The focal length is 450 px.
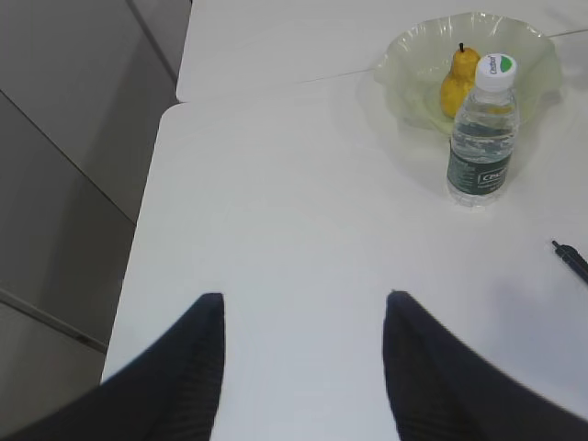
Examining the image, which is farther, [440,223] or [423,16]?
[423,16]

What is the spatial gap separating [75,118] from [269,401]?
3.052 ft

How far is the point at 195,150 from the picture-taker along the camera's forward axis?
0.663m

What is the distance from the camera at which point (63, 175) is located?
3.577 feet

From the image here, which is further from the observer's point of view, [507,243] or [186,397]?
[507,243]

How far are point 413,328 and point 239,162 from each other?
55.1 cm

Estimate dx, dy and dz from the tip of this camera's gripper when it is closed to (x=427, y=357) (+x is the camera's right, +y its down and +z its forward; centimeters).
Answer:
(2.3, -0.3, -3.5)

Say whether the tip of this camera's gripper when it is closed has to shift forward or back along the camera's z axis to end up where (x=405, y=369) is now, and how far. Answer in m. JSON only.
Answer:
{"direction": "back", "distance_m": 0.022}

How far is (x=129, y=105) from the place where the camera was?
1.271 meters

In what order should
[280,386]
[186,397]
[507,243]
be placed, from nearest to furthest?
[186,397]
[280,386]
[507,243]

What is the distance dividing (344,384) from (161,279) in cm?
25.2

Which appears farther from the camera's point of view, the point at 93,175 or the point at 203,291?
the point at 93,175

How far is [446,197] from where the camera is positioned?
1.725 ft

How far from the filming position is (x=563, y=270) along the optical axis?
1.475 ft

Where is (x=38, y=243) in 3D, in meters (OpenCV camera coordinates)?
(-0.543, 0.081, 0.965)

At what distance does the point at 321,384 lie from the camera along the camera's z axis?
43.8 centimetres

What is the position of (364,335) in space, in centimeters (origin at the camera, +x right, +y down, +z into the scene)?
(7.0, 13.1, 45.5)

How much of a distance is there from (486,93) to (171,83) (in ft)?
3.996

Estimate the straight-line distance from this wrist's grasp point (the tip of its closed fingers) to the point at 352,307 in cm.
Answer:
36.6

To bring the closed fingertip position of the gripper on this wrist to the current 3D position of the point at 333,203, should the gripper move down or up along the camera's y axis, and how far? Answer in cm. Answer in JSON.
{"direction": "up", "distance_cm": 3.4}

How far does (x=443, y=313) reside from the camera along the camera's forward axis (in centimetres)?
45.0

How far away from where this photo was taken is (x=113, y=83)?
119.8 cm

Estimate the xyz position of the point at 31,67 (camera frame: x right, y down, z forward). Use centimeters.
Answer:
(-55.5, -29.2, 96.3)

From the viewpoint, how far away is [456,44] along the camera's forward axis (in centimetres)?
63.4

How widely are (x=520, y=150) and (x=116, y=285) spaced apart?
1.069 meters

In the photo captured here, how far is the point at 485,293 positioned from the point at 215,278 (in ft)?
0.963

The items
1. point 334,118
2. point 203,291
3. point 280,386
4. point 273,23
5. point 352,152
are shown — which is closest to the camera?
point 280,386
